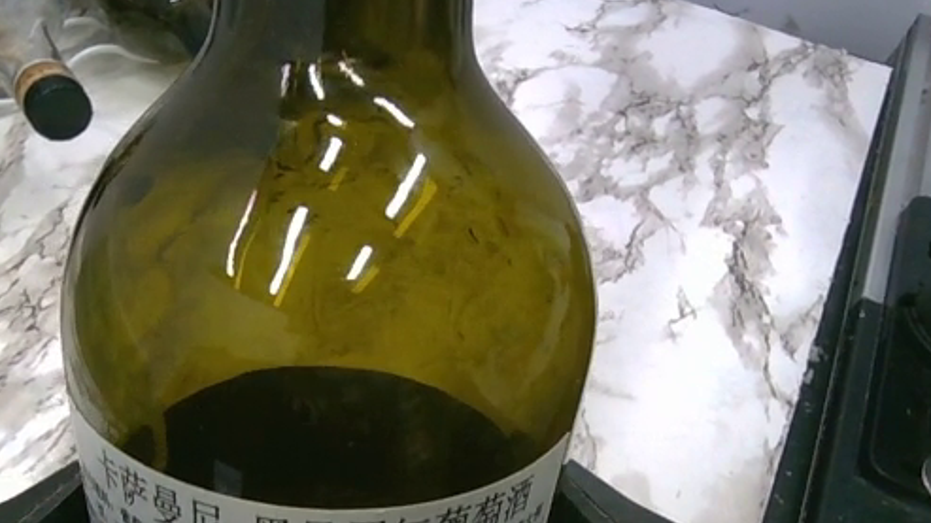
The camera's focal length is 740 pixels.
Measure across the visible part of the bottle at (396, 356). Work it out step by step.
Physical size: about 6.8 cm
Endpoints: (65, 356), (588, 356)
Apparent size = 588 - 65 = 523 px
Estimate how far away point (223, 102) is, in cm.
8.8
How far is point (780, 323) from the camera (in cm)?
35.8
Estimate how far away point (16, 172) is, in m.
0.389
